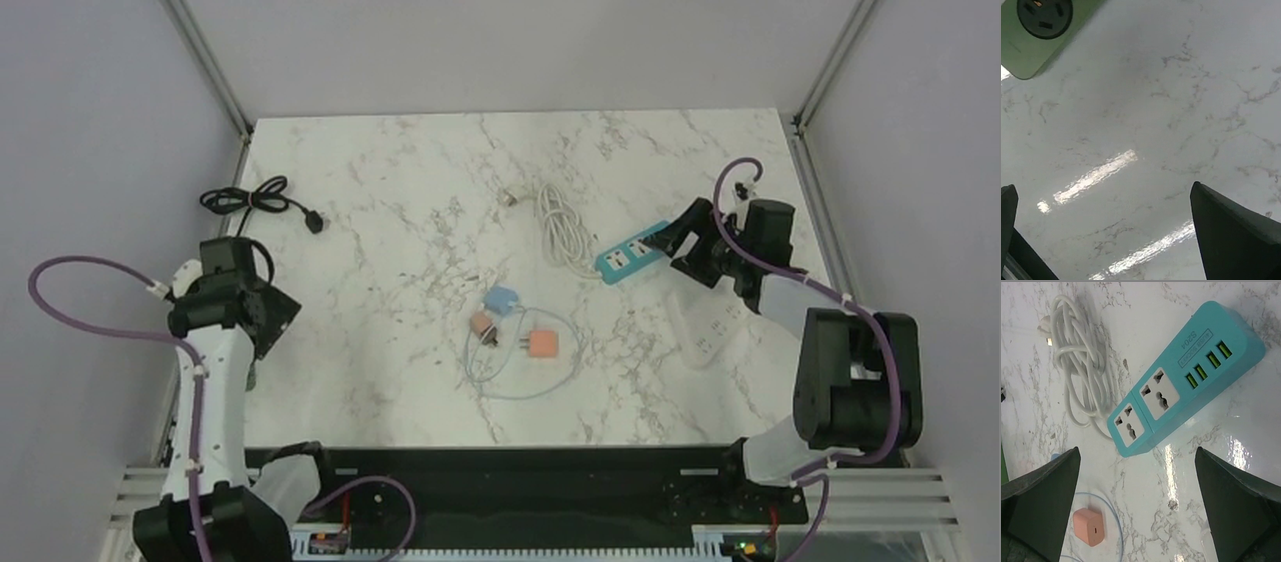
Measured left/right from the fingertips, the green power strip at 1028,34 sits 5.2 cm to the left.
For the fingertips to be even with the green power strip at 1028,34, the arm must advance 11.6 cm.
